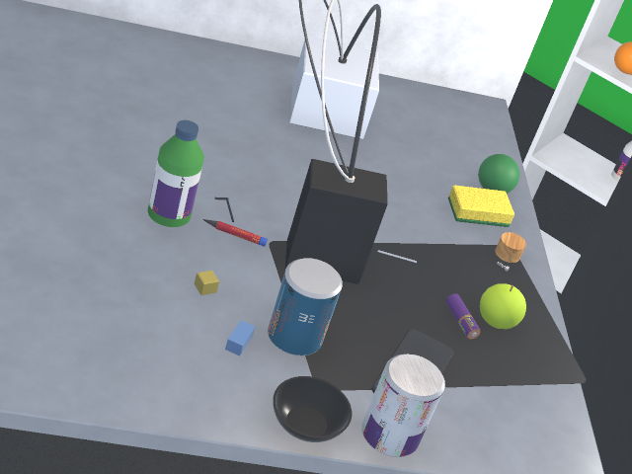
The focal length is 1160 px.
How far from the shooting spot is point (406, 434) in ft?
4.518

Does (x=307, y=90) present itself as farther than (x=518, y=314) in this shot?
Yes

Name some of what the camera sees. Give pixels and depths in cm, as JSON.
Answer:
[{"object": "ball", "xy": [499, 173], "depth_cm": 184.9}, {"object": "bottle", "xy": [177, 177], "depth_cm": 157.9}]

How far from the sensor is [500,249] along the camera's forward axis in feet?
5.780

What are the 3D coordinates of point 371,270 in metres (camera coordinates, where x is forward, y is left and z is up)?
(1.670, -0.080, -0.047)

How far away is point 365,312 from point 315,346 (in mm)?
128

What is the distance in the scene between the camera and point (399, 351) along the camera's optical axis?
1.542 m

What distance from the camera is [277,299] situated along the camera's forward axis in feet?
4.844

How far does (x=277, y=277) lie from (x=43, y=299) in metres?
0.323

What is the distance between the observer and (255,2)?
200.9cm

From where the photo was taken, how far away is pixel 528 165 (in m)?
2.775

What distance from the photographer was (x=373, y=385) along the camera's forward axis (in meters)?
1.482

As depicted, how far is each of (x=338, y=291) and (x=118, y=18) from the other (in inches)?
32.15

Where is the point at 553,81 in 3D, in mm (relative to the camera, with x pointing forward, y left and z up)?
(4224, -862, 564)

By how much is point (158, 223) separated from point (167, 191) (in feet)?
0.199

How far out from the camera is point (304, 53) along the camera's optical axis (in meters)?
1.896

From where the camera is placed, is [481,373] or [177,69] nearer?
[481,373]

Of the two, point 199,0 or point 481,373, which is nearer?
point 481,373
